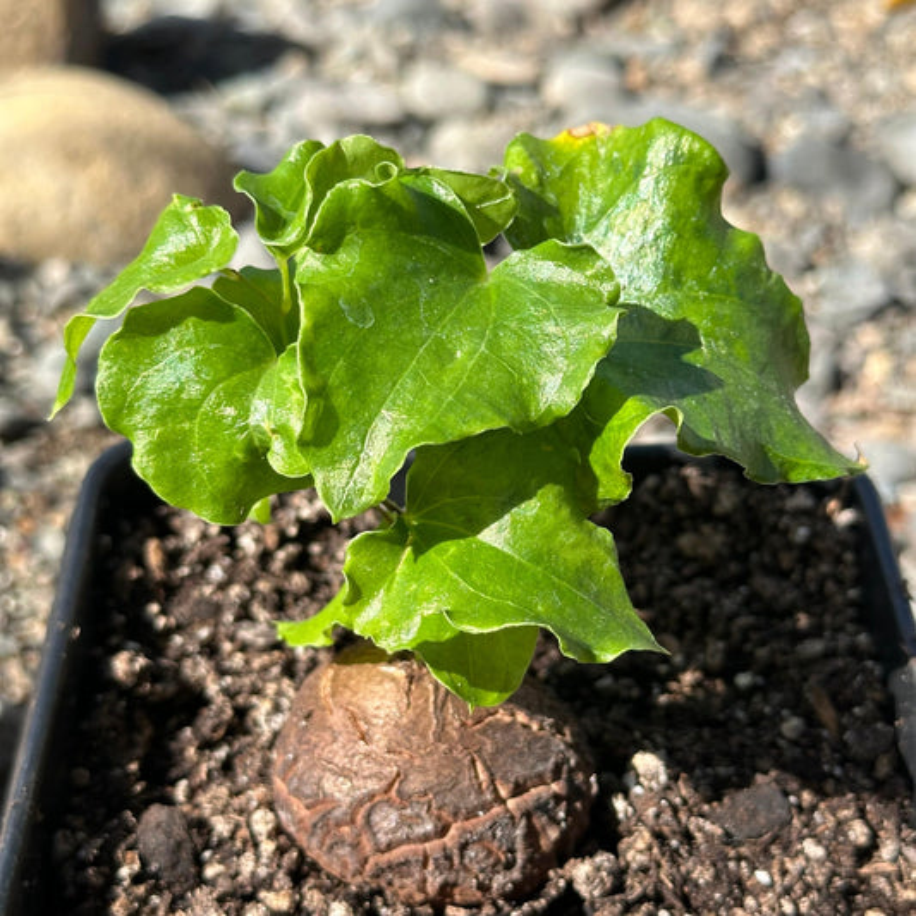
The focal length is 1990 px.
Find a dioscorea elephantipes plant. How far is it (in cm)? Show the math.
Position in the image: (475, 444)
Edge pixels: (385, 884), (523, 134)
Apparent size = sqrt((523 - 385)^2 + (884 - 134)^2) = 763 px
True size: about 7.0 cm
Depth = focal length * true size / apparent size = 1990 * 7.0 / 763 = 18.3 cm
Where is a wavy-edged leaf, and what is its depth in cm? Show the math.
Position in the image: (684, 291)
Edge pixels: (578, 133), (791, 480)
Apparent size = sqrt((791 - 578)^2 + (480 - 133)^2) = 407 px
True size: about 3.9 cm
Depth = focal length * true size / apparent size = 1990 * 3.9 / 407 = 19.1 cm
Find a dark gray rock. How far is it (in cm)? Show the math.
Position in the image: (837, 174)
Edge pixels: (777, 153), (896, 196)
Apparent size = sqrt((896 - 777)^2 + (196 - 153)^2) = 127 px
True size: about 2.6 cm
Depth = focal length * true size / apparent size = 1990 * 2.6 / 127 = 40.7 cm
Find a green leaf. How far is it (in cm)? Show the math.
Position in the image: (487, 569)
Edge pixels: (284, 631), (614, 549)
Apparent size = sqrt((614 - 284)^2 + (631 - 549)^2) = 340 px
True size: about 3.1 cm
Depth = focal length * true size / apparent size = 1990 * 3.1 / 340 = 18.1 cm
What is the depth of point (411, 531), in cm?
18.4
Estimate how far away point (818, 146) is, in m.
0.408
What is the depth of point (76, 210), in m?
0.375
